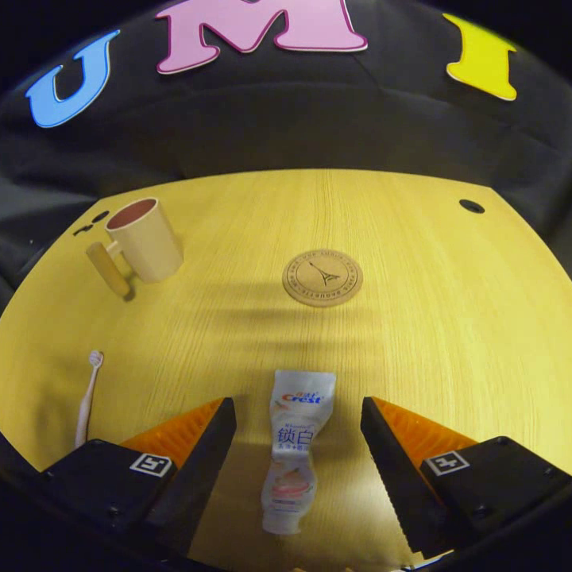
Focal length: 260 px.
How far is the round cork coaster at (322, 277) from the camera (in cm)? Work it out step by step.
Actual size ≈ 9.1 cm
Edges: (283, 278), (362, 278)
Apparent size = 362 − 283 = 79 px
Distance from the camera = focal length × actual size ÷ apparent size = 260 × 9.1 ÷ 79 = 29.9 cm
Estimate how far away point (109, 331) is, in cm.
25.2
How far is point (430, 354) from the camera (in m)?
0.215
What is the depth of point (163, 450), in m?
0.080
